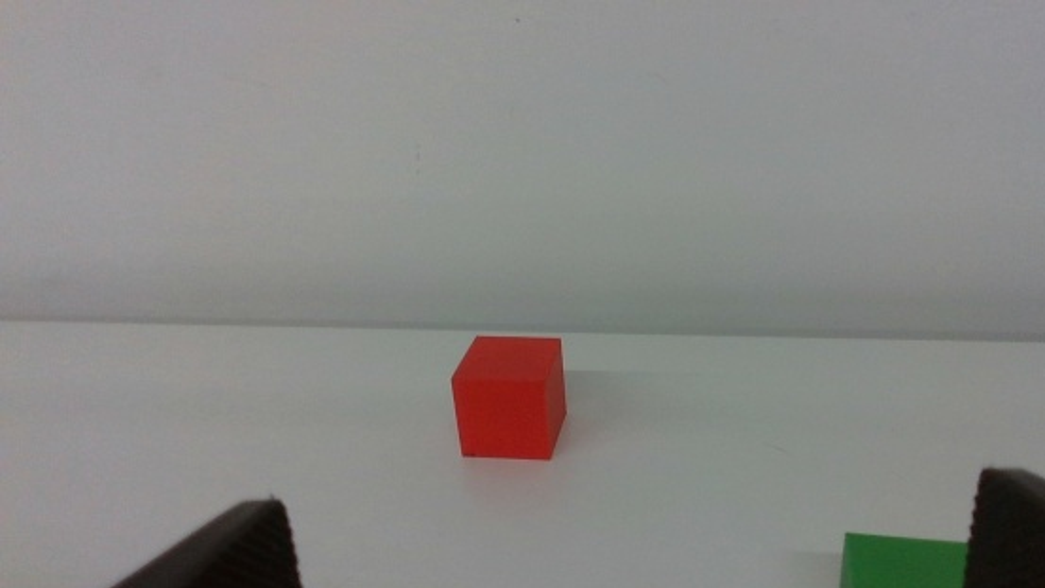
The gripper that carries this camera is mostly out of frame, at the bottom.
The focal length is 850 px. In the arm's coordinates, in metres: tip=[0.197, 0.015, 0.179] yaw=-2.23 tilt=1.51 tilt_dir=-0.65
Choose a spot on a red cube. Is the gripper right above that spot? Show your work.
Red cube: at (507, 397)
Where the gripper would land: below the image
Error right in the image ≈ -0.059 m
Error up in the image ≈ 0.297 m
Image right, in the arm's axes = (cos(yaw), sin(yaw)) = (cos(-2.23), sin(-2.23)) = (-0.612, -0.790)
Image up, in the arm's axes = (-sin(yaw), cos(yaw)) = (0.790, -0.612)
Move = error right × image right + error up × image up = -0.059 × (-0.612, -0.790) + 0.297 × (0.790, -0.612) = (0.271, -0.135) m
Target = tip + move = (0.197, 0.015) + (0.271, -0.135) = (0.468, -0.120) m
Distance to move = √(0.271² + (-0.135)²) = 0.303 m
Lined up (within 0.02 m)? 0.303 ≥ 0.02, so no
